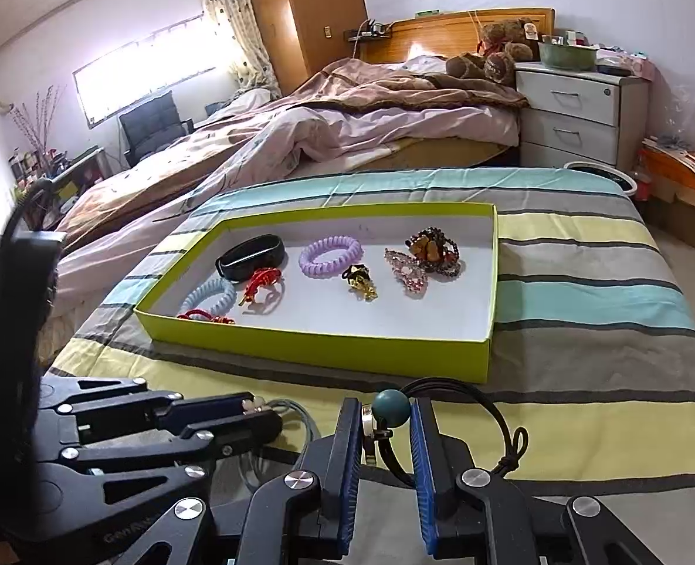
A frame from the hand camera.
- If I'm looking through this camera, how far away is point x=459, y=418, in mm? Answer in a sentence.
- Point x=459, y=418 sits about 169 mm away.
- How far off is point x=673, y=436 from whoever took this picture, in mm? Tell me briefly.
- Depth: 115 mm.
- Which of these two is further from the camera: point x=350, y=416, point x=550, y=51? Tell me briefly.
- Point x=550, y=51, by depth.
